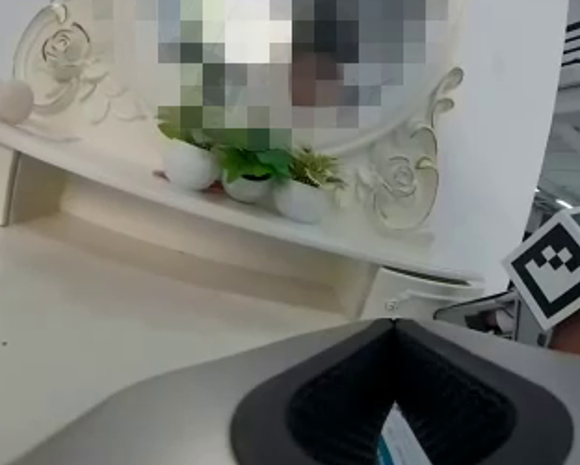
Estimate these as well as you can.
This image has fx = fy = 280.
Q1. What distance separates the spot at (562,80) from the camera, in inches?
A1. about 64.8 inches

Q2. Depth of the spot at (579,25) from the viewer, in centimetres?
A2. about 149.2 centimetres

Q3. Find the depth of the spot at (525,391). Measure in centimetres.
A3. about 4.9 centimetres

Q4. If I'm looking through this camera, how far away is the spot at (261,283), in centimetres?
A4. about 36.8 centimetres

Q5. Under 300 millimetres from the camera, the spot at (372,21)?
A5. no

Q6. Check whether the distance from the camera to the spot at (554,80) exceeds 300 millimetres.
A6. yes

